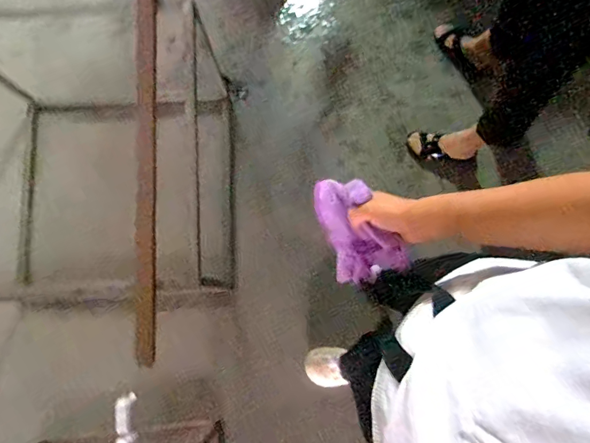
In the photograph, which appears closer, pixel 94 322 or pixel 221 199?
pixel 221 199

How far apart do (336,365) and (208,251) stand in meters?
0.508

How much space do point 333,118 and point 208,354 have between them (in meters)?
0.883

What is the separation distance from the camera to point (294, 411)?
1.307 metres

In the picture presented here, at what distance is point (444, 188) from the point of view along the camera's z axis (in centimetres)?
136.1

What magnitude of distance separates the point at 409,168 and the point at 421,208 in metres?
0.951

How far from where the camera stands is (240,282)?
52.69 inches

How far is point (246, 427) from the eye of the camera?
1.290 meters

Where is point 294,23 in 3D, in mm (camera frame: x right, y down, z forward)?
(0, -711, 1517)

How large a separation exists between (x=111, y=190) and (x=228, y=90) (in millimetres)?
596

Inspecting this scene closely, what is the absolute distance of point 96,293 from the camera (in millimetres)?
1576

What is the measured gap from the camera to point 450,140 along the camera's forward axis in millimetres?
1315

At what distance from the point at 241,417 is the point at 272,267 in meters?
0.462

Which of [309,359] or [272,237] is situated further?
[272,237]

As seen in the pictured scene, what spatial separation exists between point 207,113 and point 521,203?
1.033 meters

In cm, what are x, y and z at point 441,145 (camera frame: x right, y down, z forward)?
(47.0, -24.2, 133.4)

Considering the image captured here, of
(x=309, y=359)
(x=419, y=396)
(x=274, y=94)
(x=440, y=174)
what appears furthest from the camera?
(x=274, y=94)

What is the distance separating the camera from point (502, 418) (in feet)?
0.855

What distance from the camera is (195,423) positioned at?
1.285m

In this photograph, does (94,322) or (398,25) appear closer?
(398,25)

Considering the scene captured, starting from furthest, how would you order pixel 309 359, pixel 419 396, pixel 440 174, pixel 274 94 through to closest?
pixel 274 94 → pixel 440 174 → pixel 309 359 → pixel 419 396

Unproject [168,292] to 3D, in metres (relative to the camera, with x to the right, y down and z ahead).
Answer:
(-0.374, 0.209, 1.264)

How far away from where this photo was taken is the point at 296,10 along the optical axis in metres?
1.518
